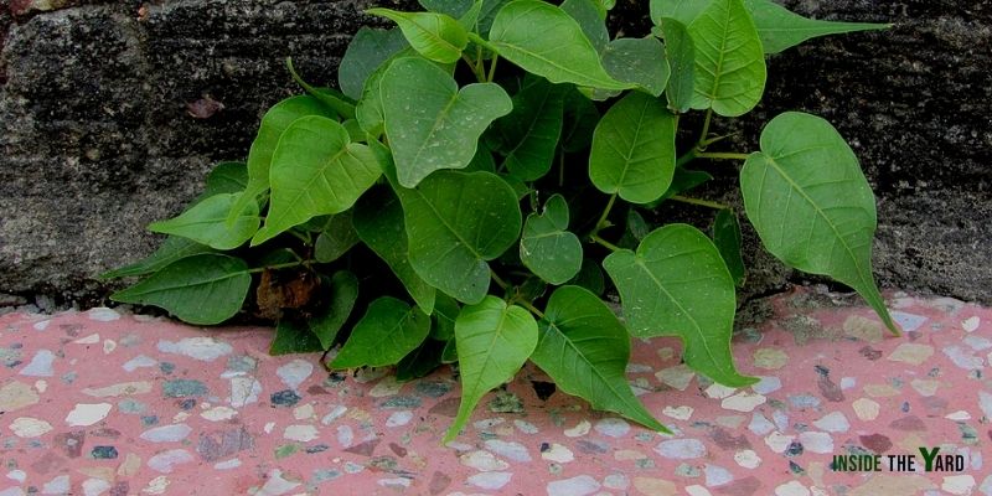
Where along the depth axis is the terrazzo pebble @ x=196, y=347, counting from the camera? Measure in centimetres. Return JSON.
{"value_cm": 76.0}
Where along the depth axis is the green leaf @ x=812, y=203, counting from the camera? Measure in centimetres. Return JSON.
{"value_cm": 69.9}
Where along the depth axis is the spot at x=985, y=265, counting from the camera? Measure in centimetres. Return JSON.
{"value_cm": 78.3}
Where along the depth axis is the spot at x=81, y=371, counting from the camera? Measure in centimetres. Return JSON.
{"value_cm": 74.0}
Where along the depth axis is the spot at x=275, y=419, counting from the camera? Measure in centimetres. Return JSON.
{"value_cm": 70.9}
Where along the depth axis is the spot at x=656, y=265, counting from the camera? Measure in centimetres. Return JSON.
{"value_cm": 69.7}
